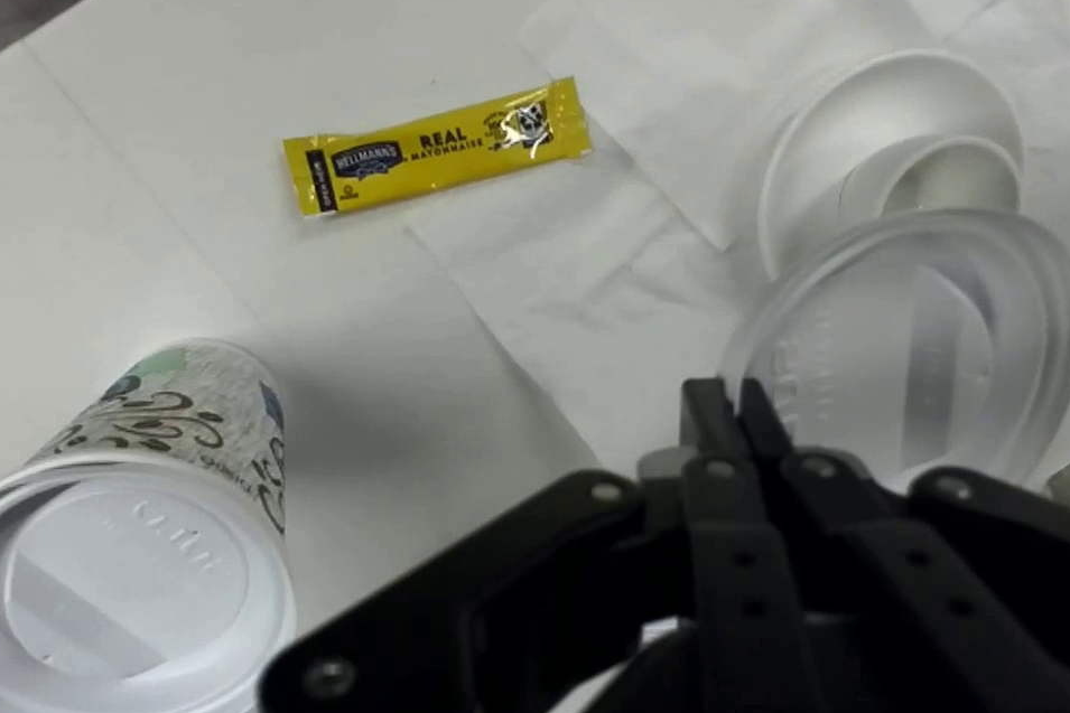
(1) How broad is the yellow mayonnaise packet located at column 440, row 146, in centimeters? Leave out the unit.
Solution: 2.7
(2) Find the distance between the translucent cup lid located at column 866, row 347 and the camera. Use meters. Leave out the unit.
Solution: 0.191
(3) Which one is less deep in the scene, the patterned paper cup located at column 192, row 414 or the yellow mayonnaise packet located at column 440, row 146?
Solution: patterned paper cup
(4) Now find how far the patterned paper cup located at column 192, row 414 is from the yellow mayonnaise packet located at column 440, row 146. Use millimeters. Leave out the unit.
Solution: 127
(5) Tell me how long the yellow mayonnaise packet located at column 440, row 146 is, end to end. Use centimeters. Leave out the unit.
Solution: 11.1
